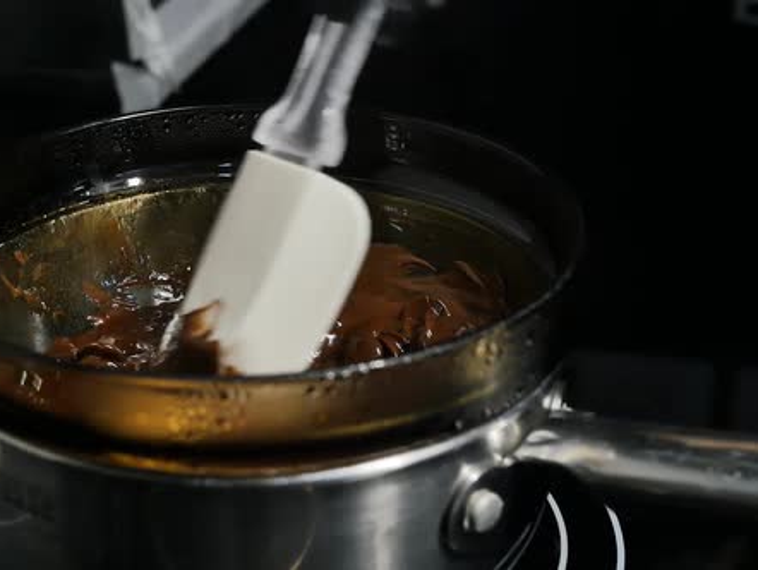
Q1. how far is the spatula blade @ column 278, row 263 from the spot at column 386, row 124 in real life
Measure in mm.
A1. That's roughly 98 mm.

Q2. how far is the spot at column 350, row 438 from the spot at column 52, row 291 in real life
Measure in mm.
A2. That's roughly 189 mm.

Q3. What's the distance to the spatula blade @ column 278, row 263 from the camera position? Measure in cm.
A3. Its depth is about 56.5 cm.

